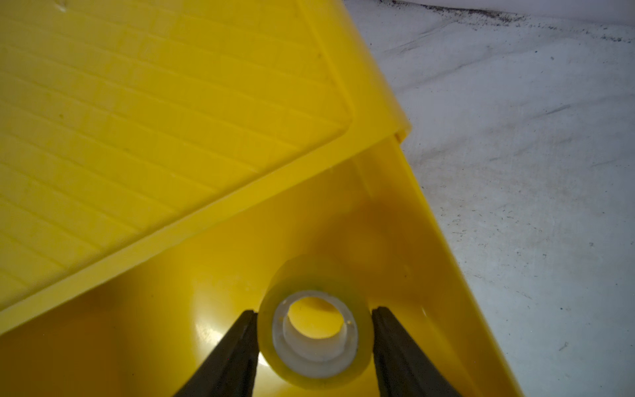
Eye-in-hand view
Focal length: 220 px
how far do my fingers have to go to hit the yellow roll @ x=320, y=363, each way 0.1 inches right, 0.4 inches down, 0.4 inches back.
